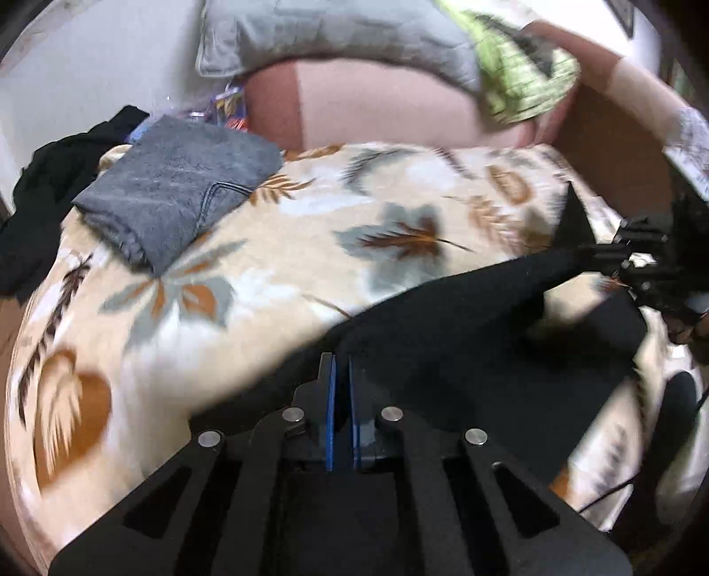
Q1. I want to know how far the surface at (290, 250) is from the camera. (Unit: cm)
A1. Approx. 27.4 centimetres

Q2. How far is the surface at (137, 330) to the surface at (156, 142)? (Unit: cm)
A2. Approx. 27.3 centimetres

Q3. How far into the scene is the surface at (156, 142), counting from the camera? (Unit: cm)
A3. Approx. 28.1 centimetres

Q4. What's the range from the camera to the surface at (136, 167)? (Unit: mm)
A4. Approx. 263 millimetres

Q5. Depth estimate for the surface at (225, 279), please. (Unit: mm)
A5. Approx. 241 millimetres

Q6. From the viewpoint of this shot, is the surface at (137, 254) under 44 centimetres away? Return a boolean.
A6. True

